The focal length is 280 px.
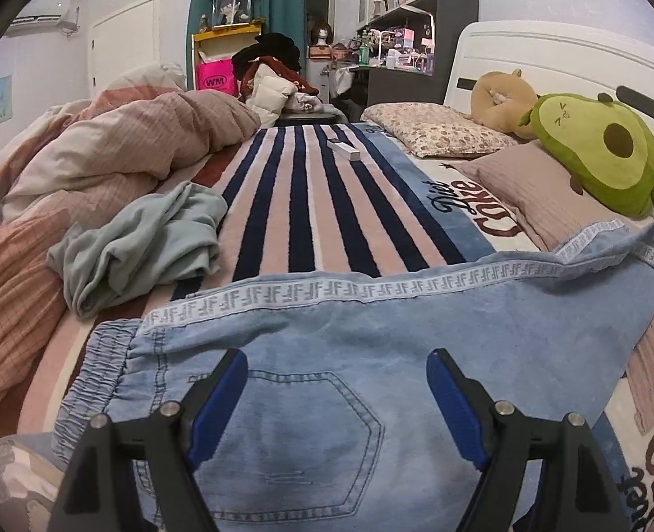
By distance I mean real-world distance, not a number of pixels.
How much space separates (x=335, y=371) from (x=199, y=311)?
0.120m

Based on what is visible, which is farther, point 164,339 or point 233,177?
point 233,177

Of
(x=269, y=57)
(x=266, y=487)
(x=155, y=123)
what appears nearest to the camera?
(x=266, y=487)

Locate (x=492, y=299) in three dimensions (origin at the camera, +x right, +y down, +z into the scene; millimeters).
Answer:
(181, 35, 264)

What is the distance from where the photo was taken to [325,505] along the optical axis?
110 millimetres

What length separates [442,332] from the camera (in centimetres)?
23.0

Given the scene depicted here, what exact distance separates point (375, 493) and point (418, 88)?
1.467 m

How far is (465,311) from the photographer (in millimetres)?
252

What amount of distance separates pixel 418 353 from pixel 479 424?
0.151 meters

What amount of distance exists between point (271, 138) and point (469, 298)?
0.819m

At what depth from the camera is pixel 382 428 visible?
15.3cm

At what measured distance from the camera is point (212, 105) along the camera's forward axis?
0.607 metres

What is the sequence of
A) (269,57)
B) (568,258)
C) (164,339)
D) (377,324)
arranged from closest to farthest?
1. (164,339)
2. (377,324)
3. (568,258)
4. (269,57)

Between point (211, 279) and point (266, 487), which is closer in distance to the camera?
point (266, 487)

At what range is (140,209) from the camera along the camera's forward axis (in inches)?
10.52

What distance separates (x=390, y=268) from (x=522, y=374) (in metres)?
0.195

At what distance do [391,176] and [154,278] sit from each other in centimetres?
49.9

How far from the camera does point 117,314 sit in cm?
25.5

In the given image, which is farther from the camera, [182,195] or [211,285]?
[182,195]

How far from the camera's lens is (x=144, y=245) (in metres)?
0.256

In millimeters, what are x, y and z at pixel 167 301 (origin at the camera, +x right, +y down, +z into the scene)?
(-184, 38, 279)

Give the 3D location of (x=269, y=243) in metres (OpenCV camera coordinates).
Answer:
(-0.079, -0.031, 0.374)

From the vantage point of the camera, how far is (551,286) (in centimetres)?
26.9
